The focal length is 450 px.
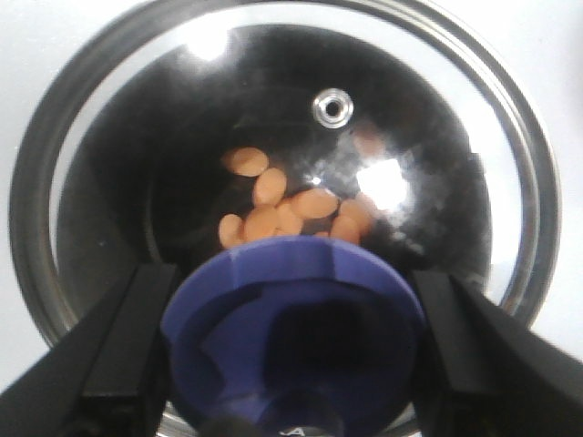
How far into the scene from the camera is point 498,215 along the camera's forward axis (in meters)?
0.216

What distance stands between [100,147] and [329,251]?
16.7 centimetres

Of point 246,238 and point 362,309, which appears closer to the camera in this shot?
point 362,309

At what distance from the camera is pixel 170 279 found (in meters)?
0.095

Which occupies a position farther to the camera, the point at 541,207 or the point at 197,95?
the point at 197,95

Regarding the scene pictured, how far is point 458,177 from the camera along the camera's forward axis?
22.1 cm

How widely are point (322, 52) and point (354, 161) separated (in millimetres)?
58

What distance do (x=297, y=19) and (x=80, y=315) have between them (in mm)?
161

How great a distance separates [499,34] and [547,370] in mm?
226

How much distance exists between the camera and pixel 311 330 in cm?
9.7

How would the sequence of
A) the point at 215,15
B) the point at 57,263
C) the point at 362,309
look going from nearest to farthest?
1. the point at 362,309
2. the point at 57,263
3. the point at 215,15

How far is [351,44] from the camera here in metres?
0.220

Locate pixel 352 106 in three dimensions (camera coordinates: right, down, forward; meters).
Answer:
(0.031, -0.047, 0.231)

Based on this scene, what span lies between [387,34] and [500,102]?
6.0cm

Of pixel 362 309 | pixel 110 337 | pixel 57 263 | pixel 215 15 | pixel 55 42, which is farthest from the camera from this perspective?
pixel 55 42

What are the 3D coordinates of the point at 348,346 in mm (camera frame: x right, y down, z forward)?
(12, 33, 100)

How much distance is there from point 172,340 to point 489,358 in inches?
2.55

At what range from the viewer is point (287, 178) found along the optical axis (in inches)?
9.69

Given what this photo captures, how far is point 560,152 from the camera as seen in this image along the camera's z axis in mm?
266

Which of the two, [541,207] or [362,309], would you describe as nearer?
[362,309]

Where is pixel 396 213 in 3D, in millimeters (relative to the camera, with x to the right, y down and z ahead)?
(54, 8, 230)

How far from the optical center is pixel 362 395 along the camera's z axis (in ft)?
0.307

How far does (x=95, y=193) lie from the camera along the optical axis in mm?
214
